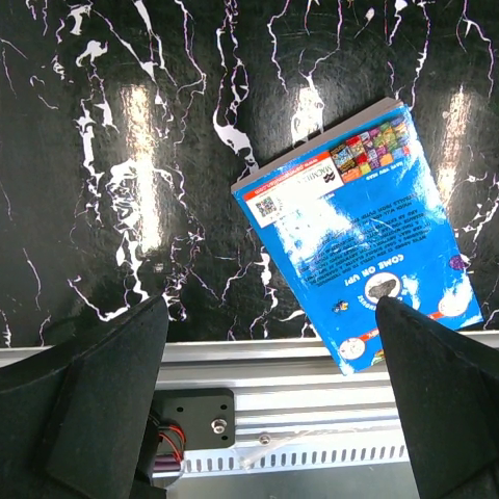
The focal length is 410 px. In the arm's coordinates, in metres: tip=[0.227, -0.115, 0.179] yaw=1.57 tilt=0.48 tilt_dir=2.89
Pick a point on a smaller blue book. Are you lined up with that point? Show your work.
Smaller blue book: at (345, 212)
Spot straight below the gripper: (251, 198)
Error right in the picture ≈ 0.069 m
Error up in the picture ≈ -0.011 m
Picture right, in the arm's axes = (cos(yaw), sin(yaw)) = (cos(1.57), sin(1.57)) = (0.001, 1.000)
Picture up, in the arm's axes = (-sin(yaw), cos(yaw)) = (-1.000, 0.001)
Move = error right * picture right + error up * picture up = 0.069 * (0.001, 1.000) + (-0.011) * (-1.000, 0.001) = (0.011, 0.069) m
New position = tip + move = (0.227, -0.115) + (0.011, 0.069) = (0.238, -0.046) m
Distance to move = sqrt(0.011^2 + 0.069^2) = 0.070 m
Lined up (within 0.02 m)? 0.070 >= 0.02, so no
